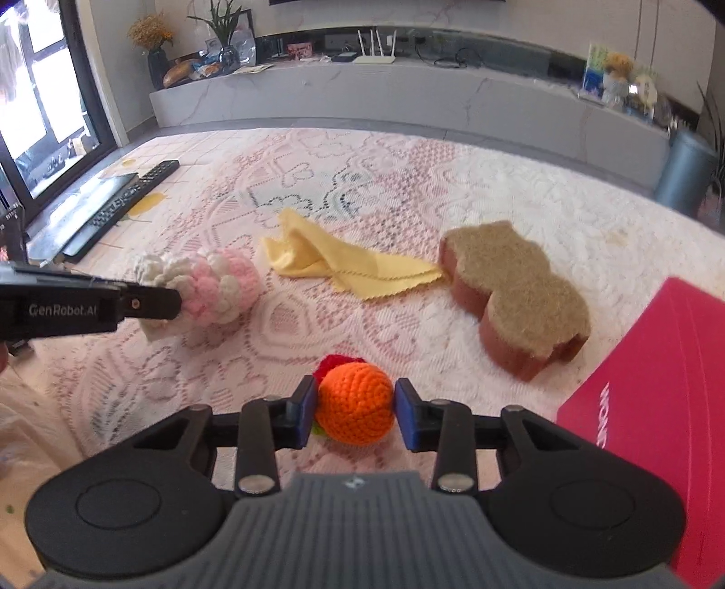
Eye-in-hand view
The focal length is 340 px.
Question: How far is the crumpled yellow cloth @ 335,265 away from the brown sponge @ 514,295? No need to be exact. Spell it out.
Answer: one hundred twenty-six millimetres

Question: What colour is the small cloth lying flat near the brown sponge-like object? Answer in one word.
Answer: Yellow

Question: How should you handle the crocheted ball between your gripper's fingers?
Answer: Close the fingers gently around its middle so the soft ball is held without being squashed.

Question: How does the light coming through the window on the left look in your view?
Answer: Bright, slightly overexposed daylight.

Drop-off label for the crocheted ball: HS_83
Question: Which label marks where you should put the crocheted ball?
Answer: The crocheted ball should go to the spot labelled HS_83.

